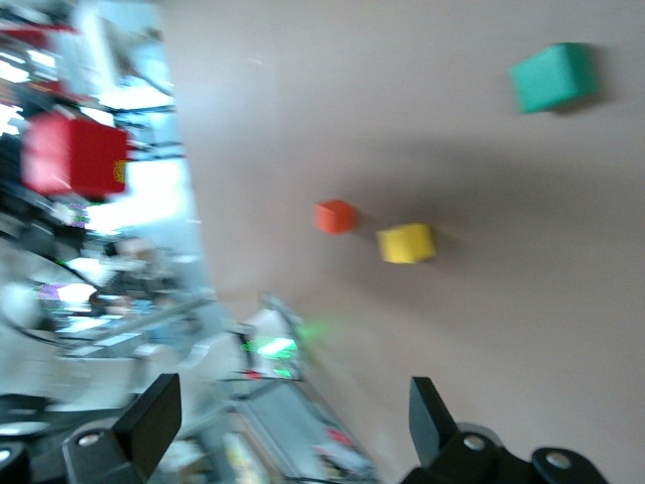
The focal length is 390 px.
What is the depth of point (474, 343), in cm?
59.0
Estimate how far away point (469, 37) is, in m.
0.46
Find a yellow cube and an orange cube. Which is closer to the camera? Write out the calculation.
Yellow cube: pixel (406, 243), depth ~ 58.0 cm
Orange cube: pixel (336, 216), depth ~ 71.7 cm
Depths: 58.0 < 71.7
Closer: yellow cube
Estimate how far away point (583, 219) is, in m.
0.42
